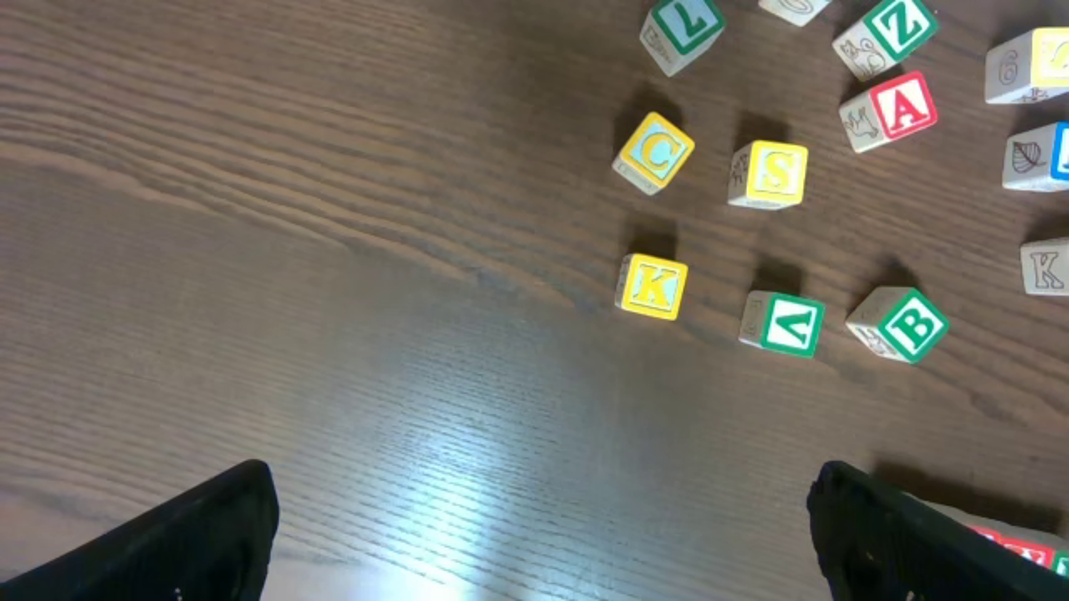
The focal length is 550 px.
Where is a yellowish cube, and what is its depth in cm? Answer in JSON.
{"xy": [652, 284], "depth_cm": 28.6}
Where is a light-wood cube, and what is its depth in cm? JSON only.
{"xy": [896, 323], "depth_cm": 28.7}
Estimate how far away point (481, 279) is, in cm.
31.6
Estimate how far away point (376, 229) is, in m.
0.315
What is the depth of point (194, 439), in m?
0.321
